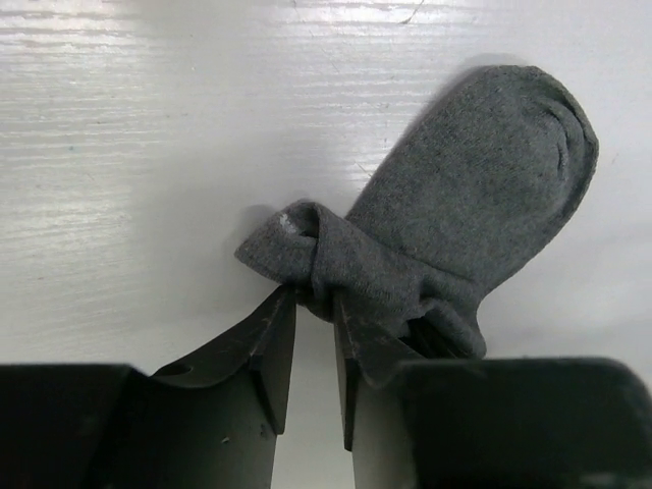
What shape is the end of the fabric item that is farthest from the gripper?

It is rounded.

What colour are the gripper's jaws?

The gripper's jaws are black.

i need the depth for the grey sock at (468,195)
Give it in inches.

Roughly 6.1 inches

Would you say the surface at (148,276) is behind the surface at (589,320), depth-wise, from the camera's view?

No

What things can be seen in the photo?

A sock, gripper jaws and a tabletop

